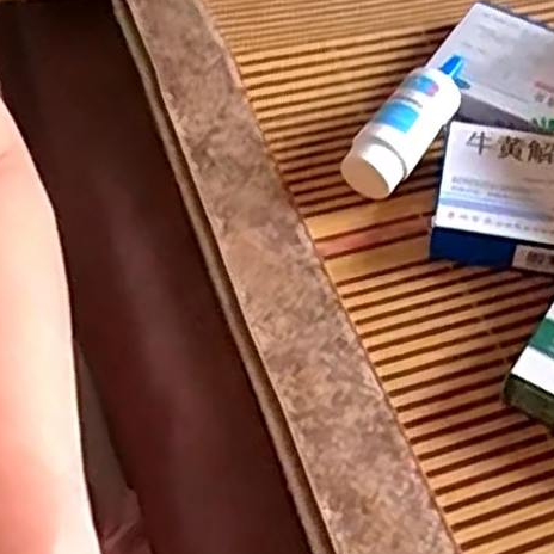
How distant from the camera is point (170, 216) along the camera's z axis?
475 mm

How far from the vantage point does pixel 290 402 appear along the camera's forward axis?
1.275ft

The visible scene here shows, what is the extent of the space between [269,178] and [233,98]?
0.061 meters

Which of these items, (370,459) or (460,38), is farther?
(460,38)

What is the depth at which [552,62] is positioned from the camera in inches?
19.35

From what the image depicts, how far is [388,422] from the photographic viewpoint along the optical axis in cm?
38.3

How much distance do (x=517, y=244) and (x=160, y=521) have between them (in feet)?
0.663

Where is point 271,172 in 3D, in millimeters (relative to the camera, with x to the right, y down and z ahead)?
(-3, -54, 472)

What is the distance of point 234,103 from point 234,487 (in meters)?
0.220

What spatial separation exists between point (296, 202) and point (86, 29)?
187 millimetres

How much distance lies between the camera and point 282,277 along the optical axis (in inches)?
17.11

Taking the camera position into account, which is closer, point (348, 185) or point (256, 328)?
point (256, 328)

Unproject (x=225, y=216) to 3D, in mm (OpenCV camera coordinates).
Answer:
(-26, -30, 456)

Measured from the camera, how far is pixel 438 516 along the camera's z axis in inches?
14.02

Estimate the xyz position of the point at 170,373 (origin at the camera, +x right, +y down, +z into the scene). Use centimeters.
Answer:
(-4.8, 4.3, 42.0)

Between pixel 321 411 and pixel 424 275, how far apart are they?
91 millimetres

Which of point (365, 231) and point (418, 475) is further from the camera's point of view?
point (365, 231)

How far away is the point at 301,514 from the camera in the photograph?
359 millimetres

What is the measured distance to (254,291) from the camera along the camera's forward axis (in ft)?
1.408

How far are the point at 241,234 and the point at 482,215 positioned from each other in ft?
0.386

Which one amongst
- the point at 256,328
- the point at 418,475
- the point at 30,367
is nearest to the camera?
the point at 30,367

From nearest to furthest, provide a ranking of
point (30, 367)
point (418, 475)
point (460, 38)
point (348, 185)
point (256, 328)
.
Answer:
point (30, 367), point (418, 475), point (256, 328), point (348, 185), point (460, 38)

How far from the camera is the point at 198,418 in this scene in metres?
0.400
